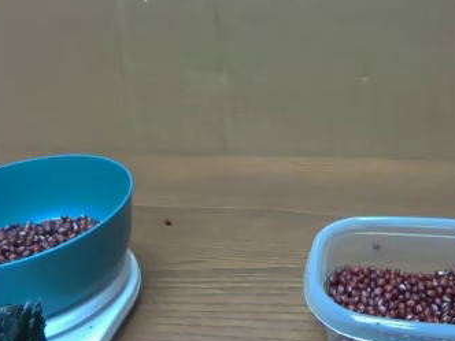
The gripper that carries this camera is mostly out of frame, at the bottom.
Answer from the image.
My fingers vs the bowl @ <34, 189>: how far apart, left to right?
Left by 21.1 centimeters
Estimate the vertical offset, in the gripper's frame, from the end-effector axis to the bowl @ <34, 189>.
Down by 11.7 centimeters
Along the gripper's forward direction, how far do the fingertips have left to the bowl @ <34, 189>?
28.5 centimeters
